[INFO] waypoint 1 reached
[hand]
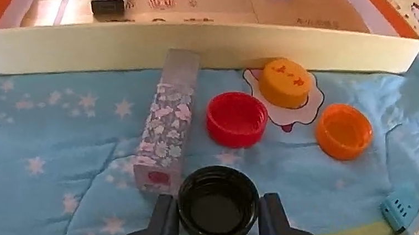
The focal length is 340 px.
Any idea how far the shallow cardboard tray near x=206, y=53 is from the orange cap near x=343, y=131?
Roughly 8.9 cm
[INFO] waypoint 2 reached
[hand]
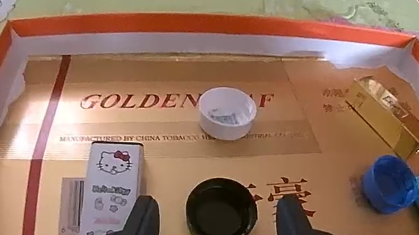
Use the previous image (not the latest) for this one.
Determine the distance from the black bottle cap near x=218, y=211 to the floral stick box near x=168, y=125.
Roughly 4.5 cm
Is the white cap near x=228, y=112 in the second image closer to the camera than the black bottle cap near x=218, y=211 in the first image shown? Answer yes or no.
No
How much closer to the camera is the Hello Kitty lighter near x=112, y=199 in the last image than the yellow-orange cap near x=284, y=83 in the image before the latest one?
5.4 cm
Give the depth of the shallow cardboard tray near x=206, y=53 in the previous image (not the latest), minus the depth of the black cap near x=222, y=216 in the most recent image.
5.4 cm
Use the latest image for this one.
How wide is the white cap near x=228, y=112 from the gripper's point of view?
Roughly 3.0 cm
